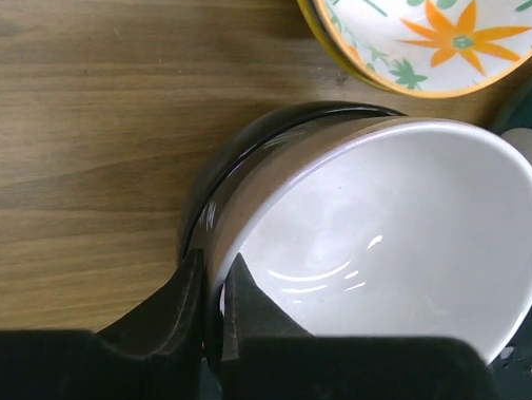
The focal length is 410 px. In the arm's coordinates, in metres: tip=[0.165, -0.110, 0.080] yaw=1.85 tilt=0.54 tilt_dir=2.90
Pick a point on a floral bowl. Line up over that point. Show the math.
Floral bowl: at (438, 22)
Going straight down, the gripper lands at: (182, 192)
Offset right in the image: about 0.106 m
Offset up in the image: about 0.080 m
Image right, in the arm's axes = (cos(yaw), sin(yaw)) = (cos(1.85), sin(1.85)) = (-0.276, 0.961)
Image up, in the arm's axes = (-sin(yaw), cos(yaw)) = (-0.961, -0.276)
Move = offset right * image right + offset up * image up = 0.106 * (-0.276, 0.961) + 0.080 * (-0.961, -0.276) = (-0.106, 0.080) m
Goal = tip + move = (0.165, -0.110) + (-0.106, 0.080) = (0.059, -0.030) m
Length of the move = sqrt((-0.106)^2 + 0.080^2) = 0.133 m
Lined up before moving (within 0.02 m)? 0.133 >= 0.02, so no
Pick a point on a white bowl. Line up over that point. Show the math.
White bowl: at (382, 226)
Going straight down, the gripper lands at: (182, 192)
Offset right in the image: about 0.074 m
Offset up in the image: about 0.001 m
Image right, in the arm's axes = (cos(yaw), sin(yaw)) = (cos(1.85), sin(1.85)) = (-0.276, 0.961)
Image up, in the arm's axes = (-sin(yaw), cos(yaw)) = (-0.961, -0.276)
Move = offset right * image right + offset up * image up = 0.074 * (-0.276, 0.961) + 0.001 * (-0.961, -0.276) = (-0.021, 0.071) m
Goal = tip + move = (0.165, -0.110) + (-0.021, 0.071) = (0.144, -0.039) m
Length of the move = sqrt((-0.021)^2 + 0.071^2) = 0.074 m
Lined up before moving (within 0.02 m)? 0.074 >= 0.02, so no
